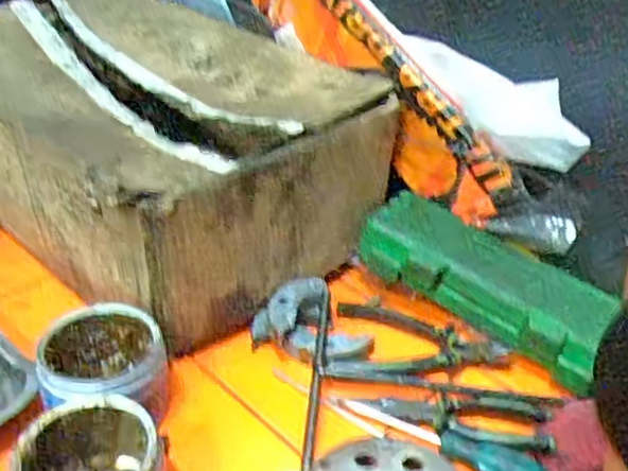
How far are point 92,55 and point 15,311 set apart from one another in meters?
0.386

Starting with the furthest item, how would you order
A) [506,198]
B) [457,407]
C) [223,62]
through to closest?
[223,62], [506,198], [457,407]

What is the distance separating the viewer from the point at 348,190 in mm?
749

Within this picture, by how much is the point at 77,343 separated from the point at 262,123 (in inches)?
11.34

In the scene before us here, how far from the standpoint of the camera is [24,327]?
69.3cm

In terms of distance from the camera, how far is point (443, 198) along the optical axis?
75.6cm

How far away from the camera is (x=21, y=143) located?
625 mm

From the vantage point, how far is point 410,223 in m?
0.718

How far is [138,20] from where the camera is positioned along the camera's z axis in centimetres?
94.8

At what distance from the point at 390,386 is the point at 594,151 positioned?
285 mm

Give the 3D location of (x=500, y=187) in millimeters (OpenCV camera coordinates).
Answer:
(193, -50, 693)

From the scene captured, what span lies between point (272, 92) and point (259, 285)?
0.246 m

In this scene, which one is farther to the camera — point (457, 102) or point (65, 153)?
point (457, 102)

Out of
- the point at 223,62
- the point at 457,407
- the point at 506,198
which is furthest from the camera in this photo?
the point at 223,62

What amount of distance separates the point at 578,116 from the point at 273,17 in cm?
45.5

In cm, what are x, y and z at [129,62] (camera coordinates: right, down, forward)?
(-23.1, -21.8, 84.1)

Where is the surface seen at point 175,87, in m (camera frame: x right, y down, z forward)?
(-0.169, -0.181, 0.818)

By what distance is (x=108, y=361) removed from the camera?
2.012 feet

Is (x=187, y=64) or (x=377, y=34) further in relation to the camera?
(x=187, y=64)

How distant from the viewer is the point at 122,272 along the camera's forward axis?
1.997 ft

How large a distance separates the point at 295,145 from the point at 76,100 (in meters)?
0.272

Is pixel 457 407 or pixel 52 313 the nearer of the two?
pixel 457 407

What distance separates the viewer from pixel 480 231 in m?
0.716
